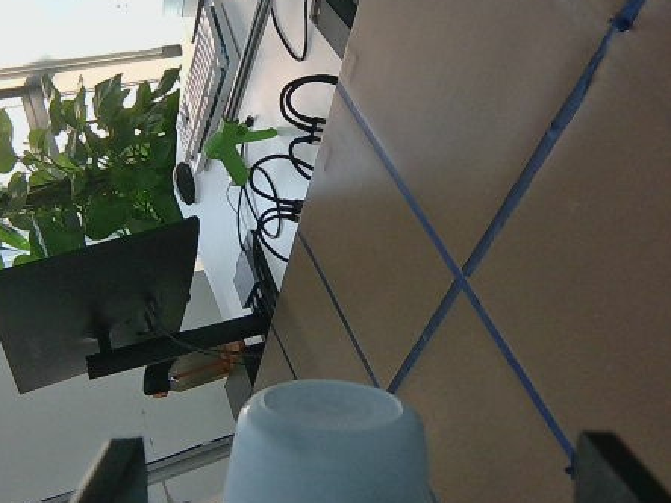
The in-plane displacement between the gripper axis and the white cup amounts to 0.6 cm to the left and 2.3 cm down.
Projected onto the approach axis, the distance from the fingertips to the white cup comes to 3.4 cm.
